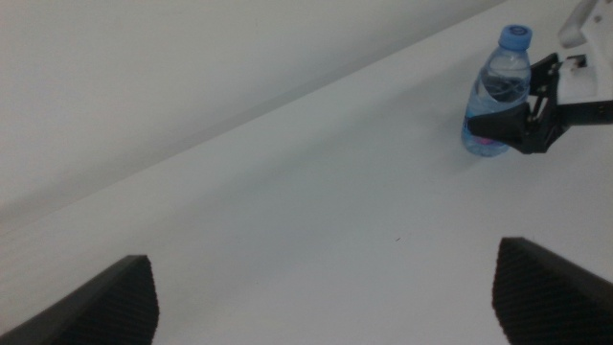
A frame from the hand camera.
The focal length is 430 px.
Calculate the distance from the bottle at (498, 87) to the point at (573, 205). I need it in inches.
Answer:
About 6 in
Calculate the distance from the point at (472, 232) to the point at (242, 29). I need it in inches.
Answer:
About 16 in
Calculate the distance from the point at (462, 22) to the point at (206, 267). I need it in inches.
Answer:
About 24 in
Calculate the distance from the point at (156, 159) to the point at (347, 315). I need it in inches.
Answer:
About 15 in
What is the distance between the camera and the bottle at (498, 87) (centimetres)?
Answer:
About 49 cm
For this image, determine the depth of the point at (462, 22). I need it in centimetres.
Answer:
About 78 cm
